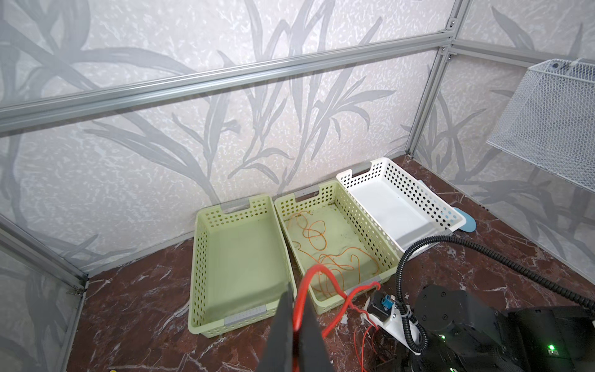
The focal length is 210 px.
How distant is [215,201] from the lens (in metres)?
0.636

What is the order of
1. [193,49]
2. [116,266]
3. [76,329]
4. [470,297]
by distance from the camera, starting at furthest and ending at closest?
1. [116,266]
2. [76,329]
3. [193,49]
4. [470,297]

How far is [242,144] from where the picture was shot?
1.886 ft

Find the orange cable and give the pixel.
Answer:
(317, 238)

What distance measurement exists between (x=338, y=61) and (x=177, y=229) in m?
0.637

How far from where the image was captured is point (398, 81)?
69.0 centimetres

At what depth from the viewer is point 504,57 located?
1.799 ft

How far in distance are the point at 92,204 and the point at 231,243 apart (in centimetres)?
33.1

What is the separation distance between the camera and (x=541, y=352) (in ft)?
0.739

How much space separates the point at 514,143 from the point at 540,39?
23.7 centimetres

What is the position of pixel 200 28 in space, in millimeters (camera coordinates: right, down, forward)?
(-184, -280, 400)

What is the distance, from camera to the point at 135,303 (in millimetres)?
496

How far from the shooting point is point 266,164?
64.6 centimetres

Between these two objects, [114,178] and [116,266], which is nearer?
[114,178]

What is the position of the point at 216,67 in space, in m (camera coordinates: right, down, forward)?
(-0.171, -0.236, 0.447)

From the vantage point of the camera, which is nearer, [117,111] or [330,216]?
[117,111]

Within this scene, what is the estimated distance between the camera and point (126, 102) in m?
0.379

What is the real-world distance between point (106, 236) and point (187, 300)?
278mm
